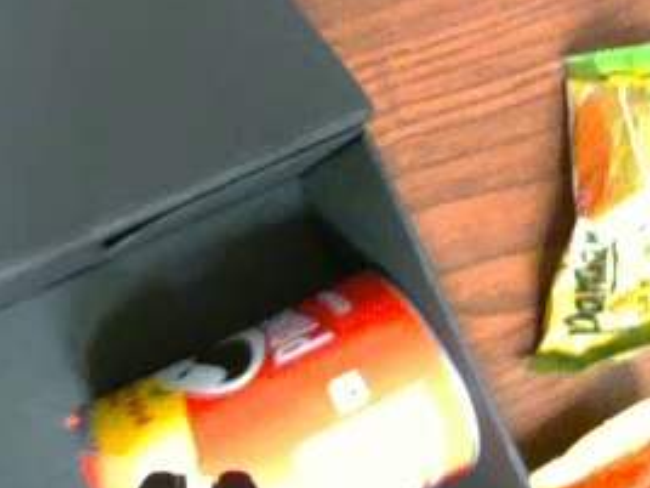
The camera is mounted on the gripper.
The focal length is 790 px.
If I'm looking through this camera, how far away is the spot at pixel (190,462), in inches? 7.9 in.
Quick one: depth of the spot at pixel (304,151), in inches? 8.2 in.
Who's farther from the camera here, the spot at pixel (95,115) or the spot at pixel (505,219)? The spot at pixel (505,219).
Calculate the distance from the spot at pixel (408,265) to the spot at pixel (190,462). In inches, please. 3.1 in.
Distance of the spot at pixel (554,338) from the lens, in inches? 11.7 in.
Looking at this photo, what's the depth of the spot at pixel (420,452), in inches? 8.6 in.
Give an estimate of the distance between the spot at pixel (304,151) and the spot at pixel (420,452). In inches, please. 3.4 in.
